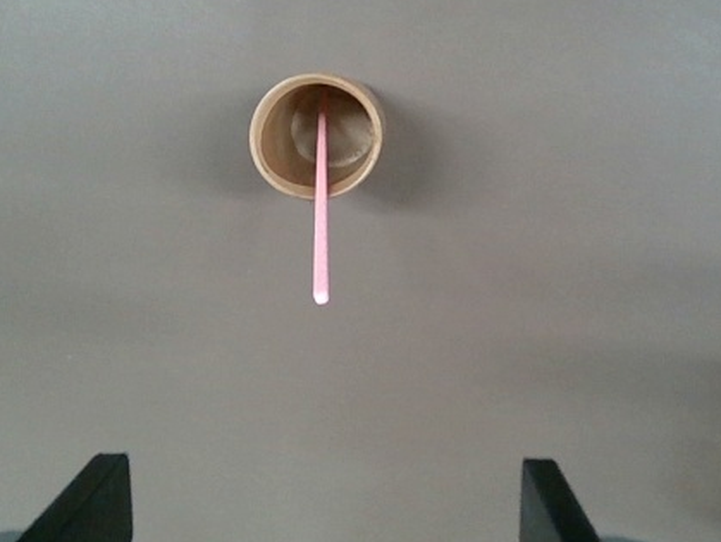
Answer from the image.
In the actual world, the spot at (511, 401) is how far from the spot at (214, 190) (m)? 0.315
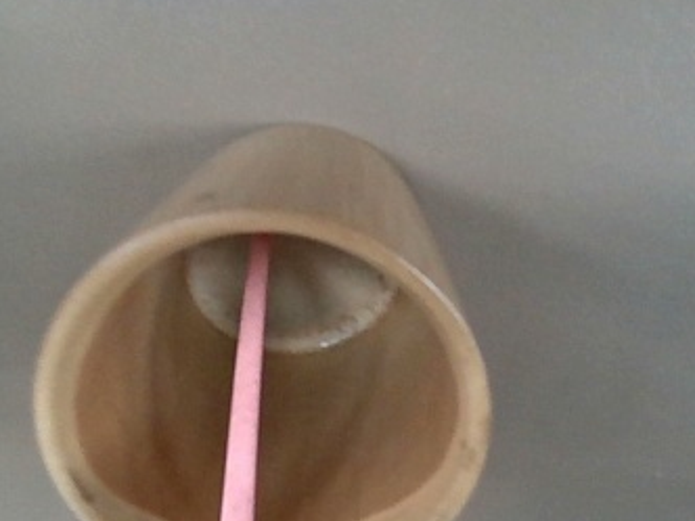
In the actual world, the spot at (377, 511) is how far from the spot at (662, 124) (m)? 0.156
